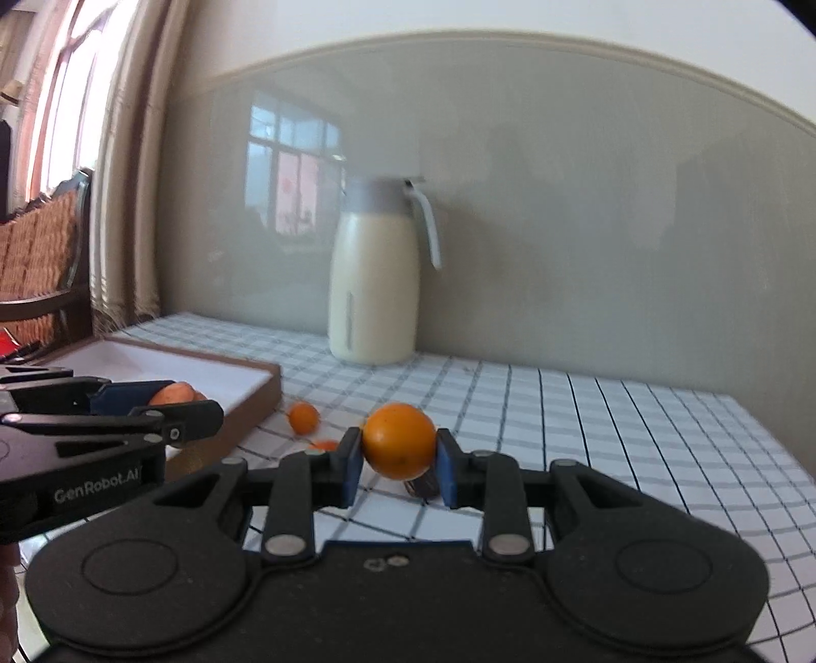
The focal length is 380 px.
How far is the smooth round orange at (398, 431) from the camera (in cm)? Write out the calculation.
True size ≈ 2.9 cm
Endpoints: (397, 479), (399, 403)
Size in pixels = √((399 - 397)² + (479 - 403)²) = 76 px
Depth = focal length × true size / size in pixels = 380 × 2.9 / 76 = 14.5 cm
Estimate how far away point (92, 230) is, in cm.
65.9
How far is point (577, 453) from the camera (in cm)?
34.7
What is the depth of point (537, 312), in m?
0.572
